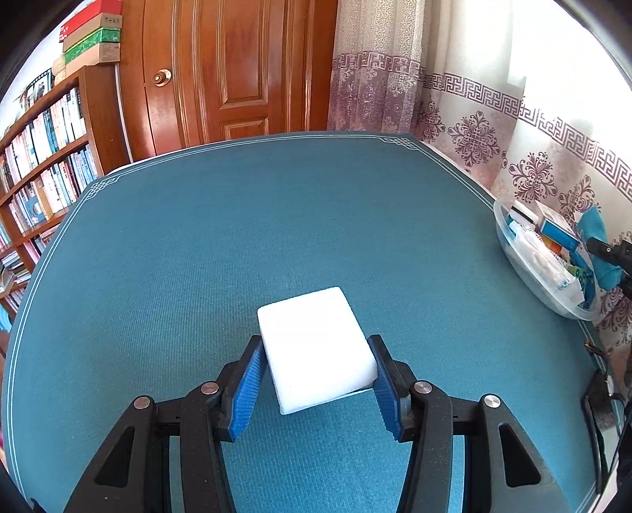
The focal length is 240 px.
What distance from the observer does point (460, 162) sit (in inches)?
18.47

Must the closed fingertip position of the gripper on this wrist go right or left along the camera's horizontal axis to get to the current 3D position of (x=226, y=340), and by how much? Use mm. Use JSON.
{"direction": "left", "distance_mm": 64}

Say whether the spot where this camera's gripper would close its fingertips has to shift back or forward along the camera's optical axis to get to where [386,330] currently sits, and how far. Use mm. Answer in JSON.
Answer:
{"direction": "forward", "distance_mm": 41}

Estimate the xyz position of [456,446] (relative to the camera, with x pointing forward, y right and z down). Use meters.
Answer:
(0.113, 0.092, 0.113)

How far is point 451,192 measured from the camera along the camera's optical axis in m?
0.327

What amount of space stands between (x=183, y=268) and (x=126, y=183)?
0.291 m

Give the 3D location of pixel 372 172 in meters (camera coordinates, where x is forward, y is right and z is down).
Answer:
(0.337, 0.082, -0.158)

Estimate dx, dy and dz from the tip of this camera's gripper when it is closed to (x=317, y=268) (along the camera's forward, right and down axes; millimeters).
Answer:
(76, 0, -42)

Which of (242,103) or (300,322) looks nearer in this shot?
(300,322)

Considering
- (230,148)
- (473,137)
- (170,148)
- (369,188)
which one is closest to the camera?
(369,188)

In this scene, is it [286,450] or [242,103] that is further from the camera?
[242,103]

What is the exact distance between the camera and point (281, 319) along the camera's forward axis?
109mm

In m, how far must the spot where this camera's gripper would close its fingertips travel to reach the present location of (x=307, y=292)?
0.064

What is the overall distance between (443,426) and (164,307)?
0.200 m

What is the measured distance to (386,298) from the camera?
0.626 feet

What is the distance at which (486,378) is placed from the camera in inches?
5.68

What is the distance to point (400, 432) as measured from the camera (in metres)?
0.063

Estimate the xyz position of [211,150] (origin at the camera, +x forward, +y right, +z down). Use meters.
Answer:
(0.379, -0.200, -0.238)

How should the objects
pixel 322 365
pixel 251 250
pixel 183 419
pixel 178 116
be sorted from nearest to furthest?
pixel 183 419 < pixel 322 365 < pixel 251 250 < pixel 178 116

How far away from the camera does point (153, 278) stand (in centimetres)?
18.8

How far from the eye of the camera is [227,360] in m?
0.149

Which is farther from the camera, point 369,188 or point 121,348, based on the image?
point 369,188

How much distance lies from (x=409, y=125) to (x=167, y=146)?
0.878 m

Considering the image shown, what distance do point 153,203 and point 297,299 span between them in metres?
0.284

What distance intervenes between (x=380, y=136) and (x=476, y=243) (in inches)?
14.28

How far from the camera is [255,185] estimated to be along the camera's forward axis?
29.2 centimetres

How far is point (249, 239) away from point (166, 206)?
0.482ft
